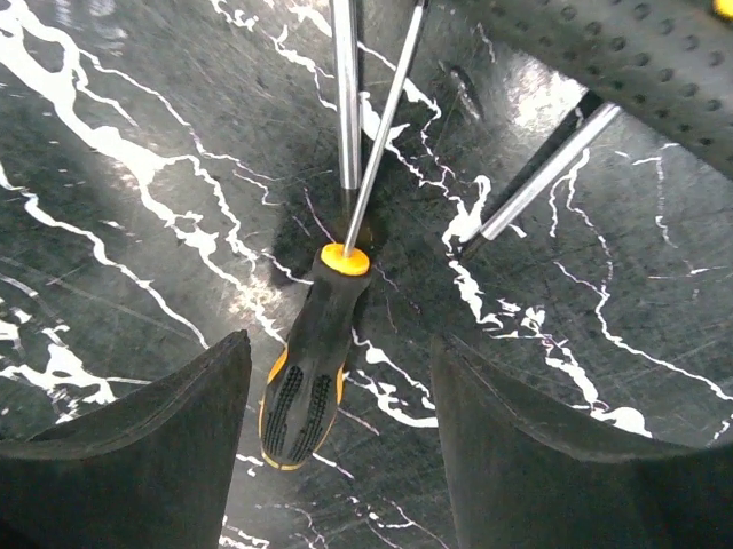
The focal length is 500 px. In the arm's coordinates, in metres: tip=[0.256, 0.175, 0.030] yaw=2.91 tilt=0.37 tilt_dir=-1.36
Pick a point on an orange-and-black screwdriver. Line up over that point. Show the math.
Orange-and-black screwdriver: at (306, 380)
Where the gripper would land: (339, 343)
Gap right in the image ≈ -0.009 m
Gap up in the image ≈ -0.013 m
Image right, in the arm's axes = (cos(yaw), sin(yaw)) = (cos(2.91), sin(2.91)) = (-0.973, 0.230)
Image up, in the arm's axes = (-sin(yaw), cos(yaw)) = (-0.230, -0.973)
Move = gap right × image right + gap up × image up = -0.009 × (-0.973, 0.230) + (-0.013) × (-0.230, -0.973) = (0.012, 0.011) m
New position = tip + move = (0.256, 0.175) + (0.012, 0.011) = (0.268, 0.186) m
Length of the move = √(0.012² + 0.011²) = 0.016 m
Lined up before moving (within 0.02 m)? 0.016 < 0.02, so yes
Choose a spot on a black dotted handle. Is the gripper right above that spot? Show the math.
Black dotted handle: at (649, 52)
Where the gripper would land: (339, 343)
Gap right in the image ≈ 0.057 m
Gap up in the image ≈ 0.083 m
Image right, in the arm's axes = (cos(yaw), sin(yaw)) = (cos(2.91), sin(2.91)) = (-0.973, 0.230)
Image up, in the arm's axes = (-sin(yaw), cos(yaw)) = (-0.230, -0.973)
Move = gap right × image right + gap up × image up = 0.057 × (-0.973, 0.230) + 0.083 × (-0.230, -0.973) = (-0.075, -0.068) m
New position = tip + move = (0.256, 0.175) + (-0.075, -0.068) = (0.181, 0.107) m
Length of the move = √((-0.075)² + (-0.068)²) = 0.101 m
Lined up (within 0.02 m)? 0.101 ≥ 0.02, so no
